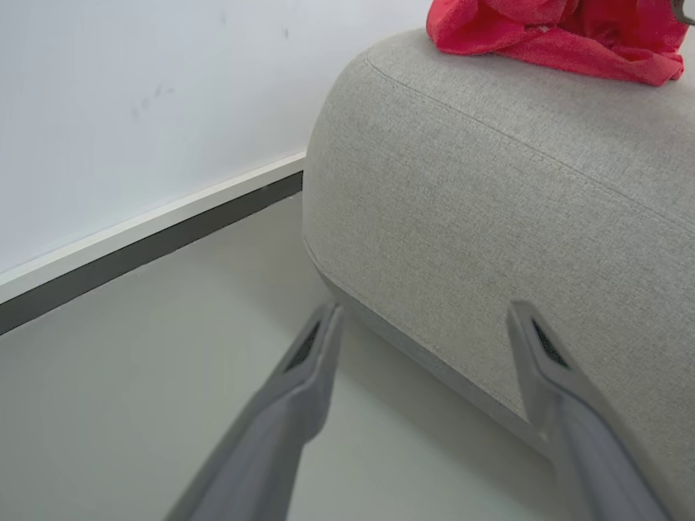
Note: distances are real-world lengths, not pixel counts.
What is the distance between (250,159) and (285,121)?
7.8 cm

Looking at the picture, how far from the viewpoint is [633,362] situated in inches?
10.02

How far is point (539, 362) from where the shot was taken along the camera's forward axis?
0.262 feet

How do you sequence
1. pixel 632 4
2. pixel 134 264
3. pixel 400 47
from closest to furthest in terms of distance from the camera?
pixel 632 4, pixel 400 47, pixel 134 264

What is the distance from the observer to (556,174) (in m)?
0.269

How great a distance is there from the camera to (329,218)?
1.343 ft

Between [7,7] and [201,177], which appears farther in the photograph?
[201,177]

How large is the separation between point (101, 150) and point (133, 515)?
365 mm

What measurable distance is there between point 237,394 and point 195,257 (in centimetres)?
22.9

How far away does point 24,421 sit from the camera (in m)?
0.425

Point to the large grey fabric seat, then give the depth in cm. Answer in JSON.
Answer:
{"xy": [632, 215], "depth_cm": 24.5}

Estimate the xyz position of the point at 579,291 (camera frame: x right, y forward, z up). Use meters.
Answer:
(0.164, 0.265, -0.022)

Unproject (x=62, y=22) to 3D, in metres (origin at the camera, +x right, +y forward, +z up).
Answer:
(-0.246, 0.393, 0.206)

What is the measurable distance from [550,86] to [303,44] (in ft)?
1.303

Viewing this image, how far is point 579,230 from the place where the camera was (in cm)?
26.0

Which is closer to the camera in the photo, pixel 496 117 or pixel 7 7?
pixel 496 117

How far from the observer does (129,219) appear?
0.546 metres

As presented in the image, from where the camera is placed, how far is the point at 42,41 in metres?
0.390
